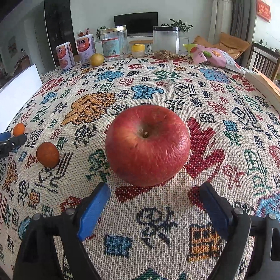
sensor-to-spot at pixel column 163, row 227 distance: 4 inches
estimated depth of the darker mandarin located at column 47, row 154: 5 inches
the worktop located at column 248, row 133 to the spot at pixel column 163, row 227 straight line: 7 inches
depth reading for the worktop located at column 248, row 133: 6 inches
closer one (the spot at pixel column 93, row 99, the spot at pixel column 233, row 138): the spot at pixel column 233, row 138
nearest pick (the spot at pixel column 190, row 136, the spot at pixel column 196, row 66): the spot at pixel column 190, row 136
